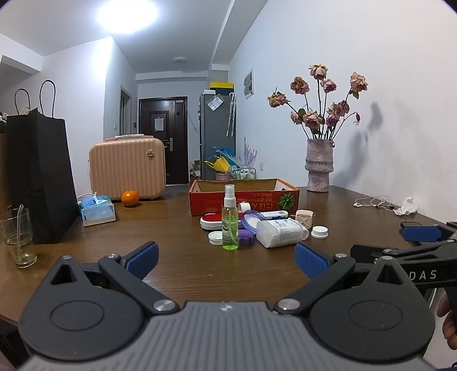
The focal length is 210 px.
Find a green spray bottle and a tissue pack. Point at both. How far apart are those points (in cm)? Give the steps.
Green spray bottle: pixel (230, 225), depth ≈ 40.2 cm
Tissue pack: pixel (96, 209), depth ≈ 51.9 cm
Gap in the image plane ≈ 37.2 cm
Depth gap = 51.9 - 40.2 = 11.7 cm
Straight-line distance = √(gap in the image plane² + depth gap²) = √(37.2² + 11.7²) = 39.0 cm
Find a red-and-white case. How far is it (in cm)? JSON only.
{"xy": [210, 221], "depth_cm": 50.4}
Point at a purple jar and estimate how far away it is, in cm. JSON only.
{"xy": [246, 237], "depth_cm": 43.5}
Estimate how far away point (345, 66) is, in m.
0.87
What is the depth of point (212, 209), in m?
0.61
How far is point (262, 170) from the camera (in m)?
2.29
